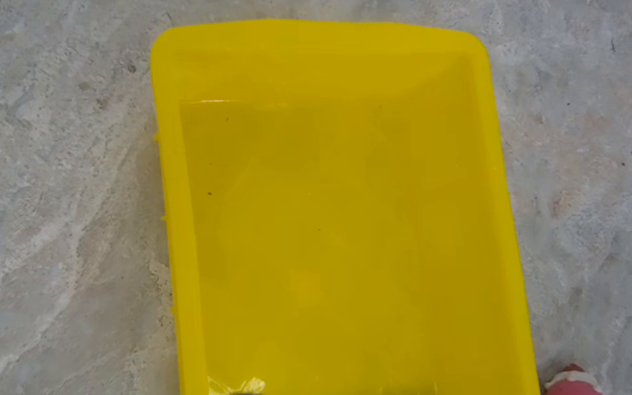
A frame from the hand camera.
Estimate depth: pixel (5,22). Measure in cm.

~23.6 cm

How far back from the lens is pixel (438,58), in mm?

~265 mm

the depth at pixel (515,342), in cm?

~25.5 cm

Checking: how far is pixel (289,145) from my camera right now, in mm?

~291 mm

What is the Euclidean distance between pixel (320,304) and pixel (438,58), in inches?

~5.7 in

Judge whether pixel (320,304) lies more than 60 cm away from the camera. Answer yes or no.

No

